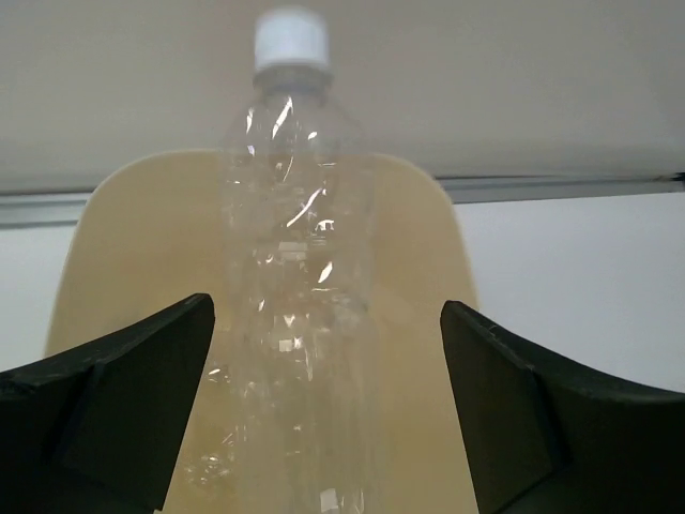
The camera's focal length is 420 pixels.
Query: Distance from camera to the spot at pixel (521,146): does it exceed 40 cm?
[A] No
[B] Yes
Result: [B]
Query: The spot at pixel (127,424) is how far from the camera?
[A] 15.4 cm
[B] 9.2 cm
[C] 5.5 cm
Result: [B]
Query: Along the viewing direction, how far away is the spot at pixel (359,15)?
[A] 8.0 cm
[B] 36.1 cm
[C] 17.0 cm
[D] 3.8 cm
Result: [B]
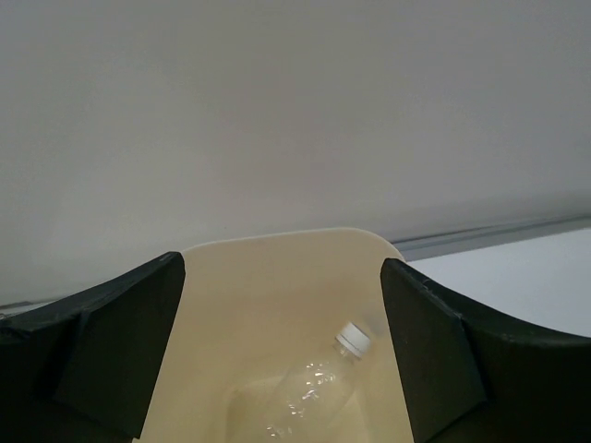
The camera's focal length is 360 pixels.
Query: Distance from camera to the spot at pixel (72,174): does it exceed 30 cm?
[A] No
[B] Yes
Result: [B]
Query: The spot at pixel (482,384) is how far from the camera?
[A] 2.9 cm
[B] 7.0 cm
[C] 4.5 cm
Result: [B]
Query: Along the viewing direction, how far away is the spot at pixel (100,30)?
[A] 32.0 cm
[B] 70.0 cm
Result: [A]
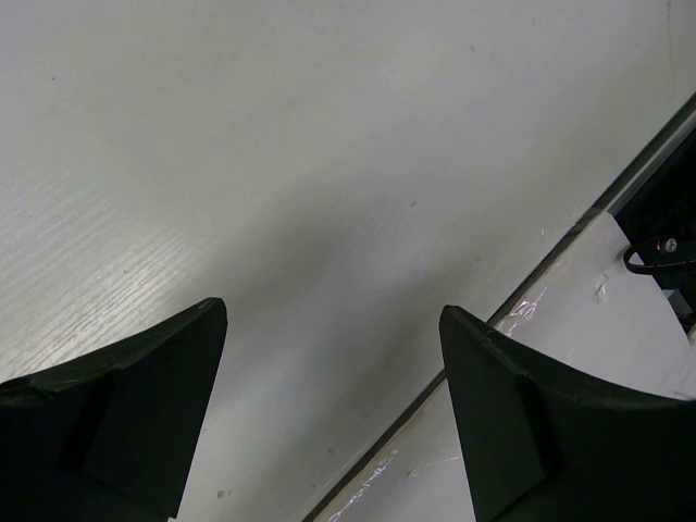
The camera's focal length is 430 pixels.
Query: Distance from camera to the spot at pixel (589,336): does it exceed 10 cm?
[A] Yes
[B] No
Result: [A]
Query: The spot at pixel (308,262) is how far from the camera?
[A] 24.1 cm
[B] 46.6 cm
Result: [A]
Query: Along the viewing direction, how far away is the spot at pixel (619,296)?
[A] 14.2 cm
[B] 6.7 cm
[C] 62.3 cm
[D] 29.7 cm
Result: [D]
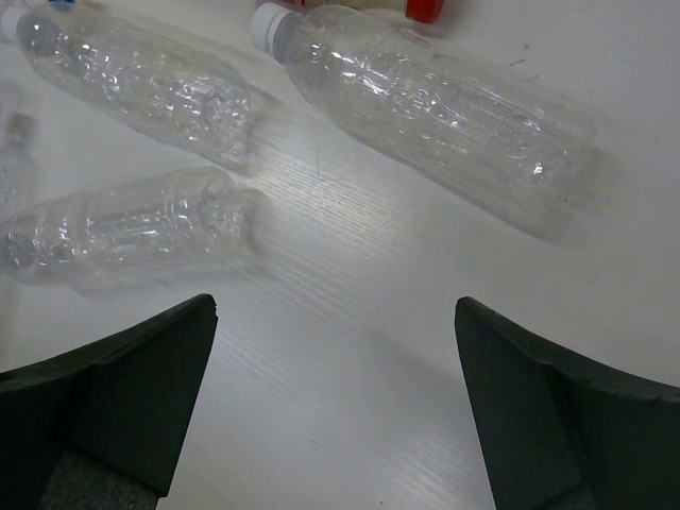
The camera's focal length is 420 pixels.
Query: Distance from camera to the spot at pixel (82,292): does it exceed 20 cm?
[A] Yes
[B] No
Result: [A]
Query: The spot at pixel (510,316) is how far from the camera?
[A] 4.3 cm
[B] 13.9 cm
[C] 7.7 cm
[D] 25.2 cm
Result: [D]
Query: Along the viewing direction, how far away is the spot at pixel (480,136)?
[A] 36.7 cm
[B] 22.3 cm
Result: [B]
